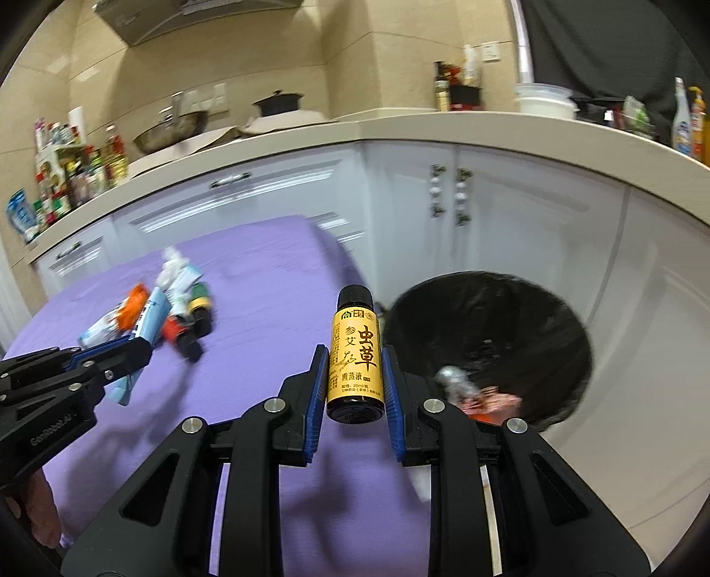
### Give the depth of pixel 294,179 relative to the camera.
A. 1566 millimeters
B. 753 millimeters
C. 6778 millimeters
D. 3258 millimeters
B.

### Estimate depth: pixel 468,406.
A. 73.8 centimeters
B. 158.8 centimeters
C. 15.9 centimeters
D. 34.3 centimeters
D.

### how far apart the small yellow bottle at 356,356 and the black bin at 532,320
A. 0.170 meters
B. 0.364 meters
B.

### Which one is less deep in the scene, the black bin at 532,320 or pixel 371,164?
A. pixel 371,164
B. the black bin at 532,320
B.

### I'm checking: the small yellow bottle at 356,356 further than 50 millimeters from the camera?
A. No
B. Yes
B.

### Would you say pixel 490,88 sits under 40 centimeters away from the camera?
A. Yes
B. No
B.

